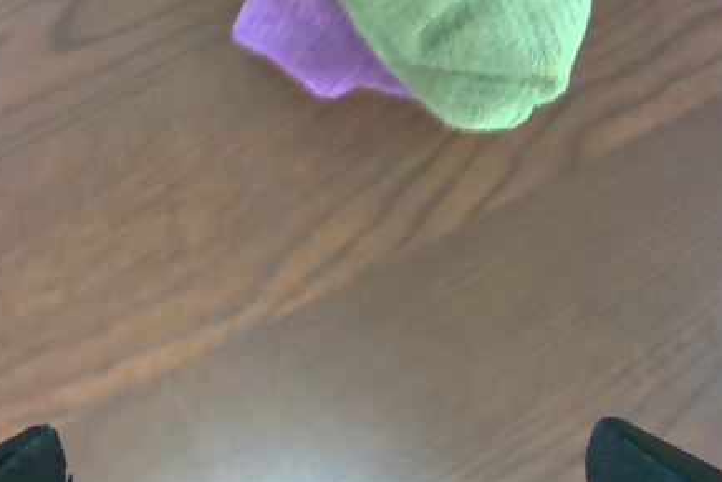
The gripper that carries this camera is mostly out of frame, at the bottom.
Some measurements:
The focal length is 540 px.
I need to line up with the green cloth at [472, 32]. How far sideways?
right by 81 millimeters
With 130 millimeters more along my pointing direction, would I still be short of the green cloth at [472, 32]? Return a boolean.
true
